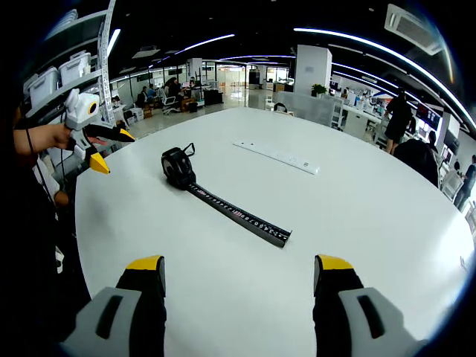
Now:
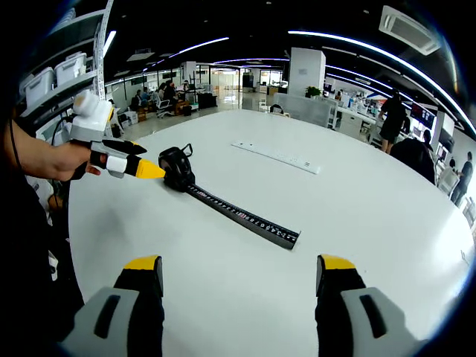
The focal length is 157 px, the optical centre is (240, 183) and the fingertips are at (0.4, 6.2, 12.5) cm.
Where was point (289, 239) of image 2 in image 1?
[280, 237]
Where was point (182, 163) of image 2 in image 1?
[183, 163]
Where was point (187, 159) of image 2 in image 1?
[187, 159]
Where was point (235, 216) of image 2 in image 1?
[232, 214]
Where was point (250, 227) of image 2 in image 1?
[245, 225]
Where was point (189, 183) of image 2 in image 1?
[190, 181]
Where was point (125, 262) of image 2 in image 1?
[127, 263]
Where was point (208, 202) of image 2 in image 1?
[207, 200]
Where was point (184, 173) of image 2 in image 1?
[185, 172]
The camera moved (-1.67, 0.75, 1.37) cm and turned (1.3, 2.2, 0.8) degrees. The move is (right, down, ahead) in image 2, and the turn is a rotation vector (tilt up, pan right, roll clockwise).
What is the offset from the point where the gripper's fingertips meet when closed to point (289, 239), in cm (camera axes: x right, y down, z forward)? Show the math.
Match in image 1: (280, 237)
Lens distortion: too large to triangulate
Depth by eye ~ 22.1 cm
Right of the camera ~ 7.4 cm
Down from the camera ~ 8.6 cm
From the fingertips = (right, down, depth) - fingertips = (7.4, 8.6, 22.1) - (0.4, 6.2, 12.5) = (7.0, 2.4, 9.6) cm
Would the fingertips close on that exact spot? no
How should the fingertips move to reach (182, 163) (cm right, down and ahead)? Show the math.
Match in image 1: (183, 163)
Lens distortion: small
With the camera's turn undone = (183, 163) rotated by (-1.3, -2.2, -0.8) degrees = (176, 167)
Shift in x = 176 - 182 = -6 px, too small to triangulate
Depth by eye ~ 30.4 cm
Right of the camera ~ -11.9 cm
Down from the camera ~ -3.9 cm
From the fingertips = (right, down, depth) - fingertips = (-11.9, -3.9, 30.4) - (0.4, 6.2, 12.5) = (-12.3, -10.1, 17.9) cm
Would the fingertips close on that exact spot? no
